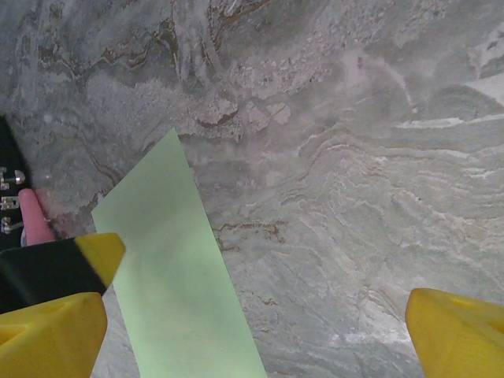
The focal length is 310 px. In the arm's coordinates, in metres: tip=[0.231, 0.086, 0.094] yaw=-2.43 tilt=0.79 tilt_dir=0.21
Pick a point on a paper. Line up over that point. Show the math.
Paper: pixel (187, 327)
Going straight down, the gripper lands at: (363, 246)
Error right in the image ≈ -0.151 m
Error up in the image ≈ -0.096 m
Image right, in the arm's axes = (cos(yaw), sin(yaw)) = (cos(-2.43), sin(-2.43)) = (-0.757, -0.653)
Image up, in the arm's axes = (-sin(yaw), cos(yaw)) = (0.653, -0.757)
Move = error right · image right + error up · image up = -0.151 · (-0.757, -0.653) + (-0.096) · (0.653, -0.757) = (0.052, 0.171) m
Target = tip + move = (0.231, 0.086) + (0.052, 0.171) = (0.283, 0.257) m
Distance to move = √(0.052² + 0.171²) = 0.179 m
Lined up to begin with (within 0.02 m)? 0.179 ≥ 0.02, so no
